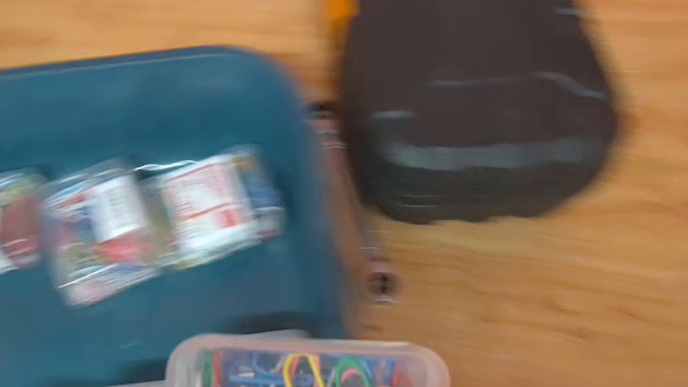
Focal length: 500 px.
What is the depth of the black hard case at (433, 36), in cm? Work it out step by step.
True size ≈ 13.8 cm
Endpoints: (335, 46), (585, 23)
Apparent size = √((585 - 335)² + (46 - 23)²) = 251 px
Depth = focal length × true size / apparent size = 500 × 13.8 / 251 = 27.5 cm
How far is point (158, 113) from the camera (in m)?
0.29
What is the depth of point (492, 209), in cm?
27.8
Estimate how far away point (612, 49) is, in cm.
35.6
